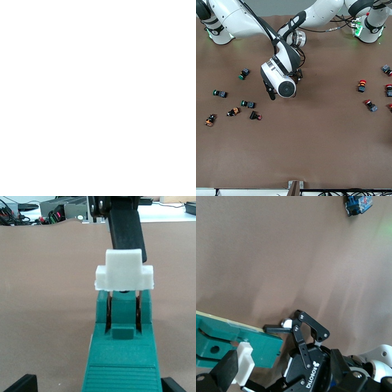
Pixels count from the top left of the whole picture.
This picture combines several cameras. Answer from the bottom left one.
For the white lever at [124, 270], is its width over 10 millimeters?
Yes.
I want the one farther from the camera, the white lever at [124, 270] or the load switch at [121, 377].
The white lever.
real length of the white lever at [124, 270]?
3.8 centimeters.
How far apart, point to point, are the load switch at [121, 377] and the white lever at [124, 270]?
6.6 centimeters.
